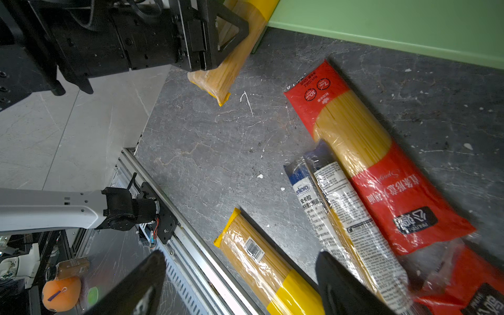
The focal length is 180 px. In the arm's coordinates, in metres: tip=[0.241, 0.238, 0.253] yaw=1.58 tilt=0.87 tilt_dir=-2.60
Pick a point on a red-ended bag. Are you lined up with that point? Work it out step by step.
Red-ended bag: at (413, 215)
Where the gripper would land if lowered straight down: (310, 223)
Error right in the image: about 0.121 m
Error up in the image: about 0.014 m
Image right, in the arm's axes = (cos(yaw), sin(yaw)) = (cos(1.58), sin(1.58)) = (-0.009, 1.000)
Image up, in the arm's axes = (-sin(yaw), cos(yaw)) = (-1.000, -0.009)
Move = error right * image right + error up * image up = 0.121 * (-0.009, 1.000) + 0.014 * (-1.000, -0.009) = (-0.015, 0.121) m
Goal = tip + move = (0.241, 0.238) + (-0.015, 0.121) = (0.226, 0.359) m
Distance to move = sqrt((-0.015)^2 + 0.121^2) = 0.122 m
Lined up (within 0.02 m)? 0.122 >= 0.02, so no
